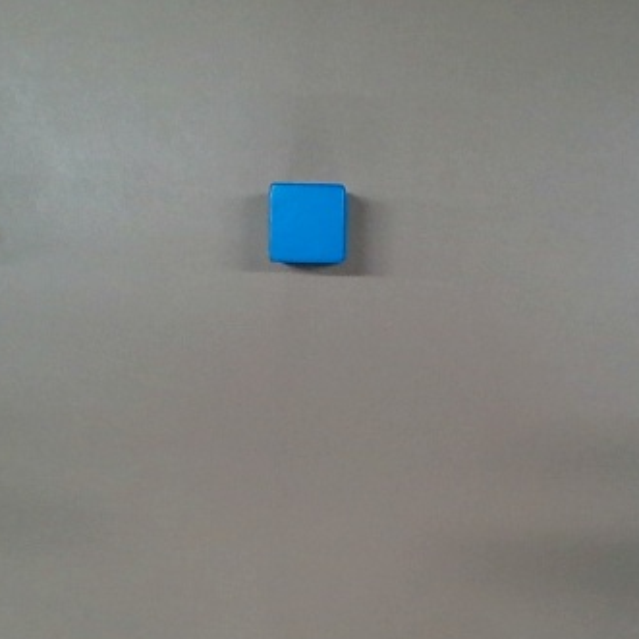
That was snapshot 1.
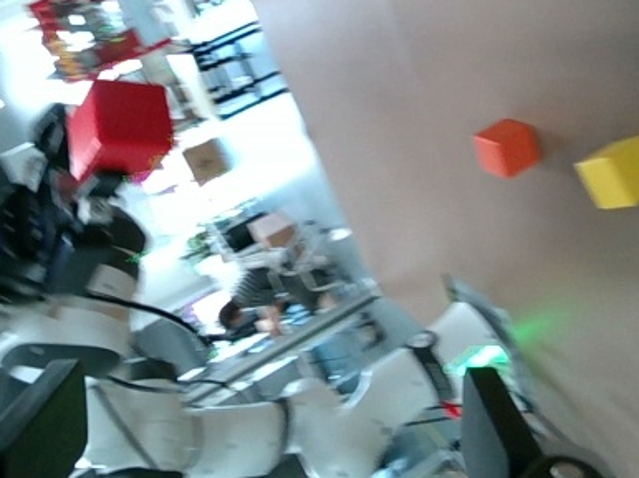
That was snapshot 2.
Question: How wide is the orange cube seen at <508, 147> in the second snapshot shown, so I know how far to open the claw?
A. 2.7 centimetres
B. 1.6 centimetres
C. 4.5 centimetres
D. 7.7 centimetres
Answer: D.

